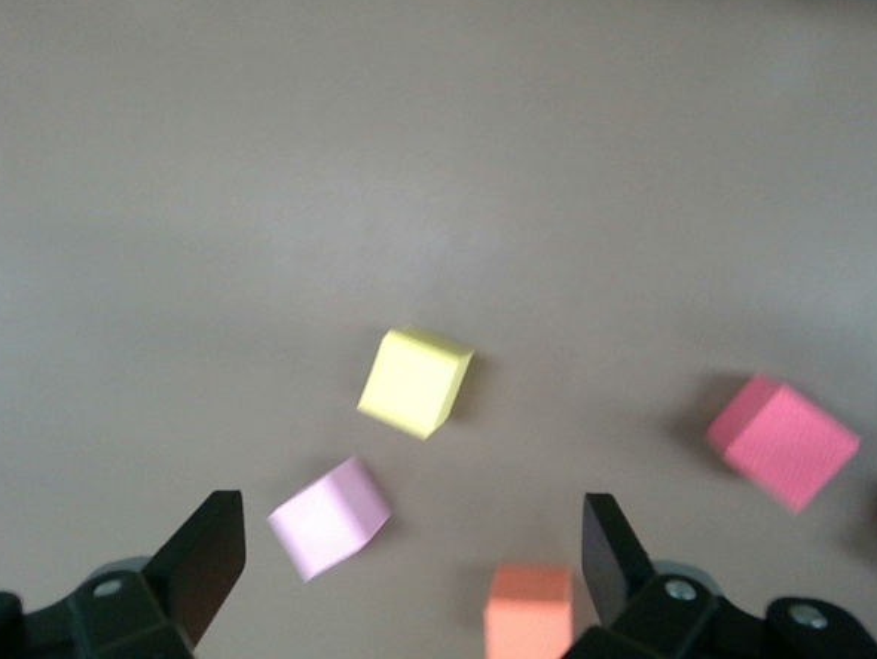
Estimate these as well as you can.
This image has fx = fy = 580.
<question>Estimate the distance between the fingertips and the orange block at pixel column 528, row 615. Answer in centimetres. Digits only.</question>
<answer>31.6</answer>
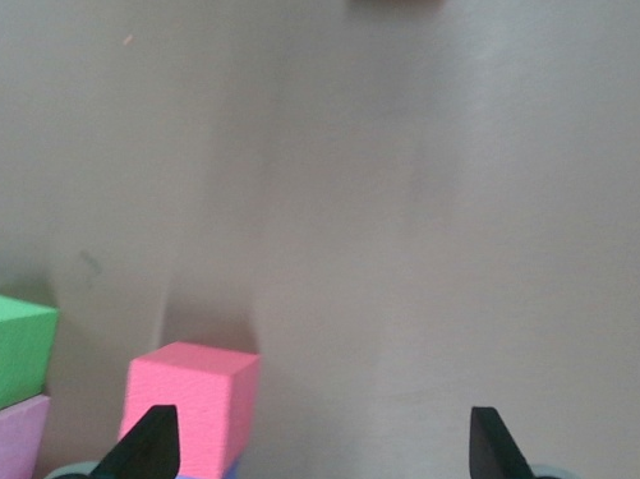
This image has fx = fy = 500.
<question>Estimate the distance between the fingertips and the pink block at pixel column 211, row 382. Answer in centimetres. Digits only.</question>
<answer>12.3</answer>
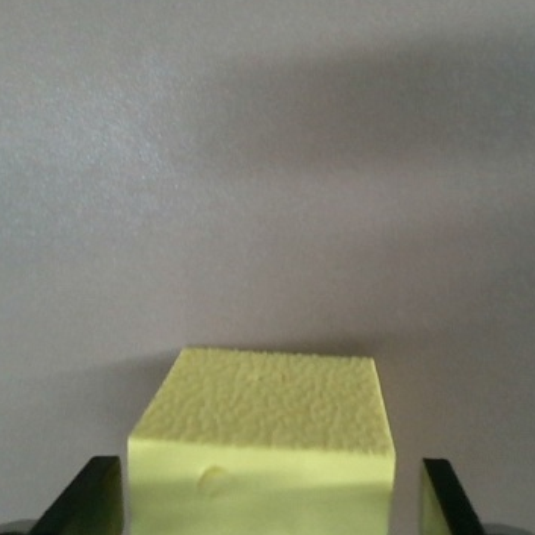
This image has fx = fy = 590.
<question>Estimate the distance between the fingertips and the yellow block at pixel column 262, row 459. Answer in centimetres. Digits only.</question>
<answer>4.1</answer>
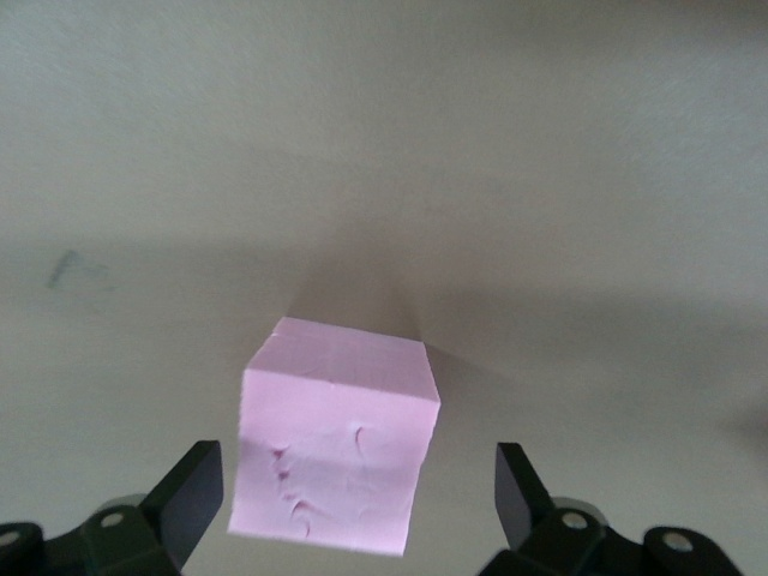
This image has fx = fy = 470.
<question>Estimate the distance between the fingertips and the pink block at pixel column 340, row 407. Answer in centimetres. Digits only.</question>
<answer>3.5</answer>
